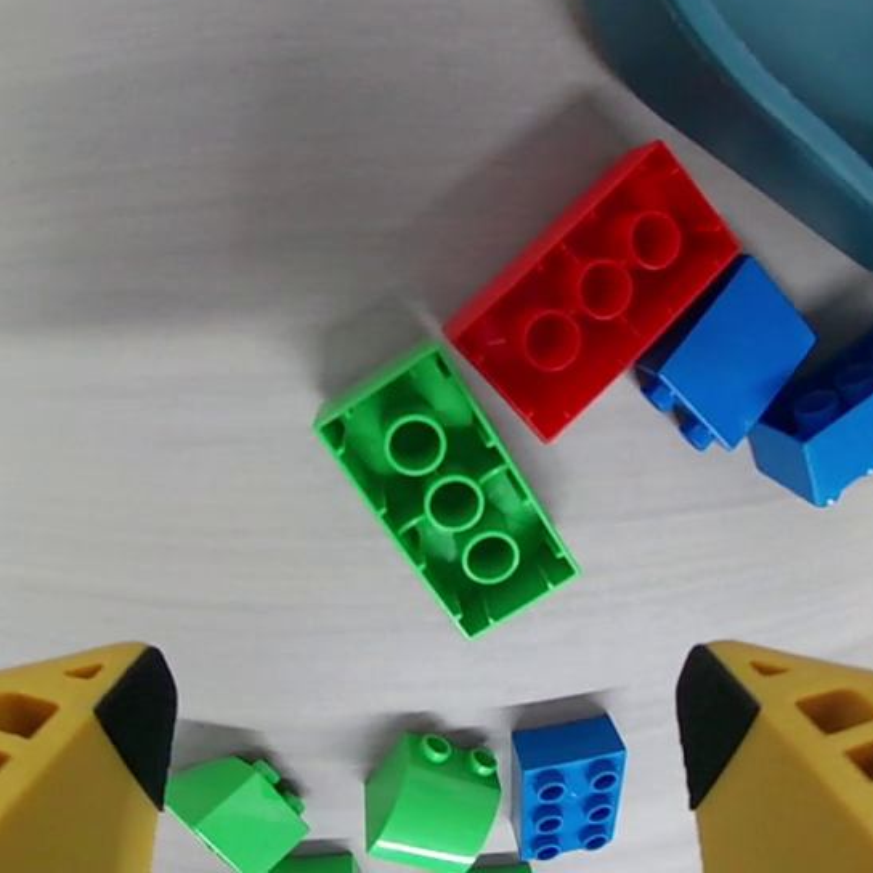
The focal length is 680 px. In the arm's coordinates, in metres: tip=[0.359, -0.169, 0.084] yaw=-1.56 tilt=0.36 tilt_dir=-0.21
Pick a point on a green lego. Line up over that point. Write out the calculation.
Green lego: pixel (448, 491)
Going straight down, the gripper lands at: (391, 561)
Offset right in the picture ≈ 0.013 m
Offset up in the picture ≈ 0.015 m
Picture right, in the arm's axes = (cos(yaw), sin(yaw)) = (cos(-1.56), sin(-1.56)) = (0.011, -1.000)
Picture up, in the arm's axes = (-sin(yaw), cos(yaw)) = (1.000, 0.011)
Move = offset right · picture right + offset up · picture up = 0.013 · (0.011, -1.000) + 0.015 · (1.000, 0.011) = (0.015, -0.013) m
New position = tip + move = (0.359, -0.169) + (0.015, -0.013) = (0.374, -0.182) m
Distance to move = √(0.015² + (-0.013)²) = 0.01985 m
Lined up to begin with (within 0.02 m)? 0.01985 < 0.02, so yes
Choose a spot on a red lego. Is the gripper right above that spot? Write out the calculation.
Red lego: pixel (594, 291)
Going straight down, the gripper lands at: (391, 561)
Offset right in the picture ≈ 0.044 m
Offset up in the picture ≈ 0.059 m
Picture right, in the arm's axes = (cos(yaw), sin(yaw)) = (cos(-1.56), sin(-1.56)) = (0.011, -1.000)
Picture up, in the arm's axes = (-sin(yaw), cos(yaw)) = (1.000, 0.011)
Move = offset right · picture right + offset up · picture up = 0.044 · (0.011, -1.000) + 0.059 · (1.000, 0.011) = (0.059, -0.043) m
New position = tip + move = (0.359, -0.169) + (0.059, -0.043) = (0.418, -0.212) m
Distance to move = √(0.059² + (-0.043)²) = 0.073 m
Lined up (within 0.02 m)? 0.073 ≥ 0.02, so no
